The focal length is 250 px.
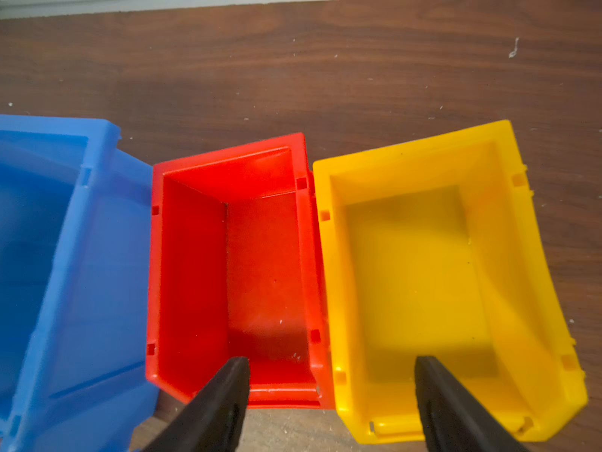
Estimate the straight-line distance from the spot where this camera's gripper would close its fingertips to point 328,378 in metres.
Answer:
0.063

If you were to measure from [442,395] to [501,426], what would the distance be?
14 mm

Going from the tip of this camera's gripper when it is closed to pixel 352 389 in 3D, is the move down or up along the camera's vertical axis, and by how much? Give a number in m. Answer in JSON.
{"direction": "down", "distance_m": 0.037}

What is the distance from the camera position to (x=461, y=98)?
23.4cm

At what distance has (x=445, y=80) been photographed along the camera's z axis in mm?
242

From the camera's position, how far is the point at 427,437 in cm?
7.6

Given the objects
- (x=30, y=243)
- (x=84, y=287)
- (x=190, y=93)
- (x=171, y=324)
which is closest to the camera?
(x=84, y=287)

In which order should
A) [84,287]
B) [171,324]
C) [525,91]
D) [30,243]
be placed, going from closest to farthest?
[84,287], [171,324], [525,91], [30,243]

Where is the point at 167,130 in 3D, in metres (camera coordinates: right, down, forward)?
(-0.158, -0.106, 0.316)

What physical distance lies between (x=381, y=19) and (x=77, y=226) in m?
0.329

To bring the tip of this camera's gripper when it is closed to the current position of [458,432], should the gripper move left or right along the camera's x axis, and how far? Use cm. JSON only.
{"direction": "right", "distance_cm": 3.0}

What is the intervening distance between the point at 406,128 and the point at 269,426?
0.932ft

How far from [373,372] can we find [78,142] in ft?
0.894

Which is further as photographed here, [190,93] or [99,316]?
[190,93]

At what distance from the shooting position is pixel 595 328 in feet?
0.566

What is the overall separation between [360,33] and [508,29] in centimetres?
14.8

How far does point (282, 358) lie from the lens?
0.227 metres

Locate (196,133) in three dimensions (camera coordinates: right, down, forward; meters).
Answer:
(-0.119, -0.100, 0.304)

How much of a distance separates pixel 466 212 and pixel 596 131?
0.442 ft

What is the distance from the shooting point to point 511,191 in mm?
137

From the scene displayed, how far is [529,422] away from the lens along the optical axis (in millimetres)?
133

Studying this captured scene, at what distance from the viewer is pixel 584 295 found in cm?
17.8

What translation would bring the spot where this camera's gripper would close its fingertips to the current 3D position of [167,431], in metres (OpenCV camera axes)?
(-0.042, -0.002, -0.027)

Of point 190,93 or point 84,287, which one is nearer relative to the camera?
point 84,287

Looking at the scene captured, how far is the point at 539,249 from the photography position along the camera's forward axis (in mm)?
129

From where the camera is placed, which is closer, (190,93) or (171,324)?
(171,324)

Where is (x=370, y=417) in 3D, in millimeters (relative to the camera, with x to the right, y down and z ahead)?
(46, 117, 161)
